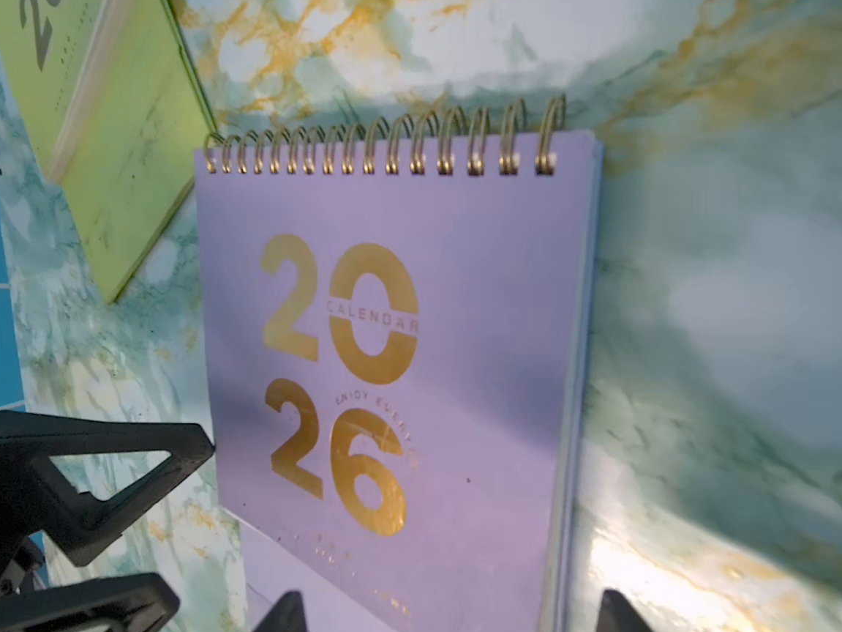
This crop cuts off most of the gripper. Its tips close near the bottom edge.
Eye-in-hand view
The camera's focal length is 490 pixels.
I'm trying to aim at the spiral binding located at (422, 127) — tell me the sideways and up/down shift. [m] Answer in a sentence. Lining the jaws up with the spiral binding located at (422, 127) requires a translation of 0.005m left and 0.077m up.
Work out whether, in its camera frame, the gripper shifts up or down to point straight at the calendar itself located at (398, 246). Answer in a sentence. In the gripper's camera frame, the direction toward the calendar itself located at (398, 246) is up.
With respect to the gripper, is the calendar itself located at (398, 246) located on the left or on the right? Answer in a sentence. Measured against the claw, the calendar itself located at (398, 246) lies left.
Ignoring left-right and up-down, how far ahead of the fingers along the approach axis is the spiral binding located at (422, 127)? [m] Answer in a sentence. To be level with the spiral binding located at (422, 127), the gripper must still advance 0.073m.
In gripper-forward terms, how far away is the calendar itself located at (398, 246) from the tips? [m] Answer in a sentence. In the pointing direction, the distance still to close between the jaws and the calendar itself located at (398, 246) is 0.063m.
